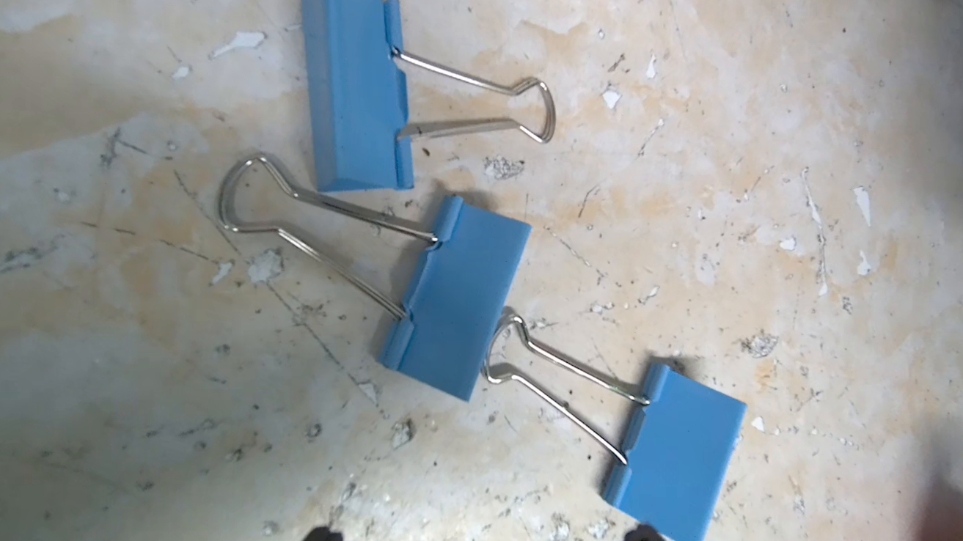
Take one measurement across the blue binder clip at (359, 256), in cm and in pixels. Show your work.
Real span ≈ 7.9 cm
Edge pixels: (219, 200), (500, 313)
Span in the image = √((500 − 219)² + (313 − 200)²) = 303 px
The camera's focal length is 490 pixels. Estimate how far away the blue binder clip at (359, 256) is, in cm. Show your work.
Depth = focal length × real span ÷ span in the image = 490 × 7.9 ÷ 303 = 12.8 cm
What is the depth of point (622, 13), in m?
0.18
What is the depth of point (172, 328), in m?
0.12
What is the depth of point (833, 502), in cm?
23.1
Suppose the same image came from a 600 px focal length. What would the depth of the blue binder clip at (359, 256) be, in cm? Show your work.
Depth = focal length × real span ÷ span in the image = 600 × 7.9 ÷ 303 = 15.6 cm
